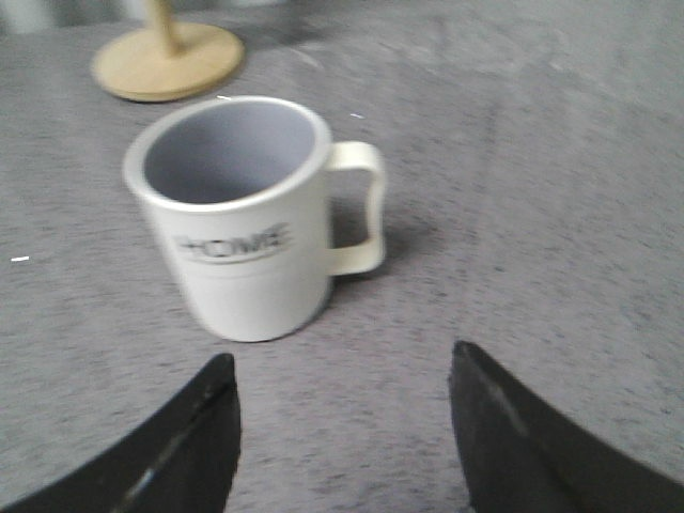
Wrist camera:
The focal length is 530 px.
Operator: Is the cup at pixel <227, 175> sitting left or right of the fingertips?
Robot: left
Operator: How much should the hand move in the plane perpendicular to the gripper's axis to point right at the wooden mug tree at pixel <167, 61> in inches? No need to be exact.
Robot: left 6 inches, up 2 inches
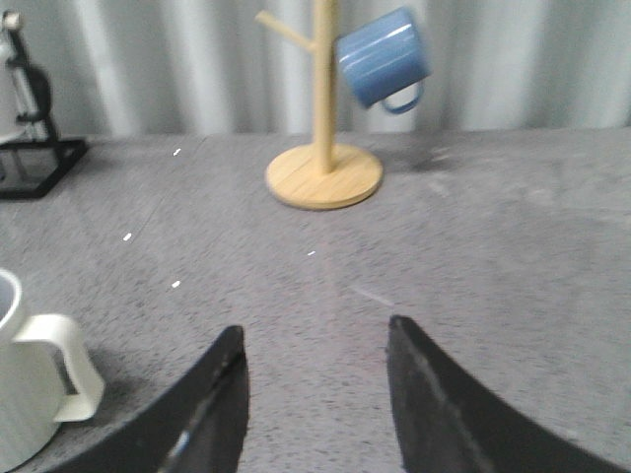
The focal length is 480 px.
Operator: Is the cup at pixel <35, 403> sitting left or right of the fingertips?
Robot: left
Operator: How much should the hand move in the plane perpendicular to the gripper's axis to point right at the blue mug at pixel <382, 56> in inches? No need to be exact.
Robot: right 2 inches, up 2 inches
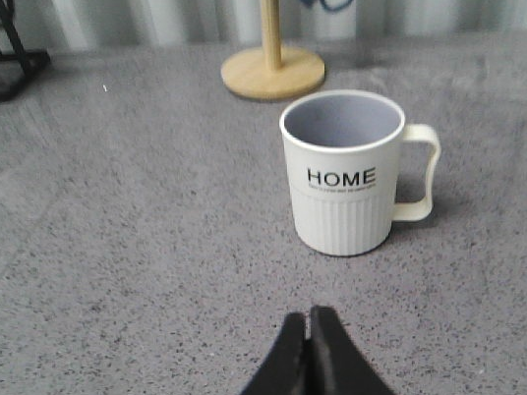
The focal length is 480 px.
Operator: Is the cup at pixel <342, 134> sitting left or right of the fingertips?
Robot: right
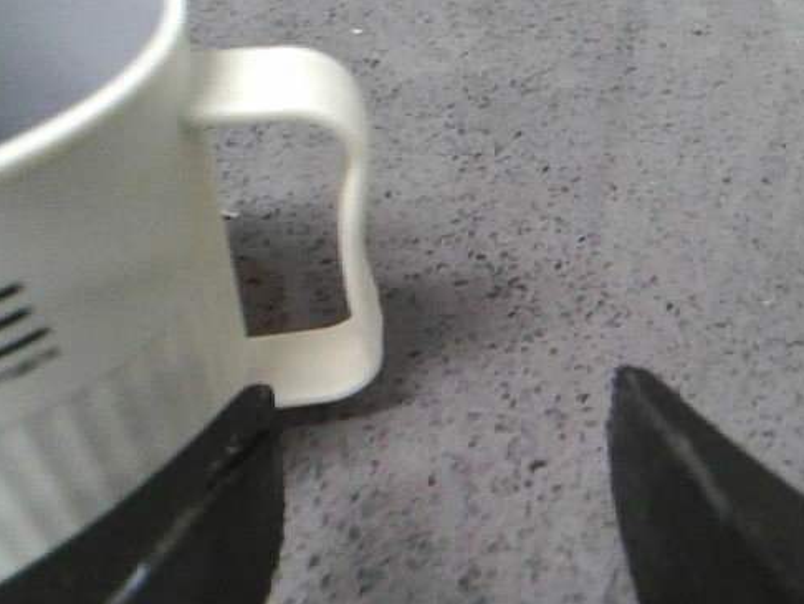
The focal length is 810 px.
Operator: Is the cup at pixel <80, 338> sitting left or right of the fingertips?
Robot: left
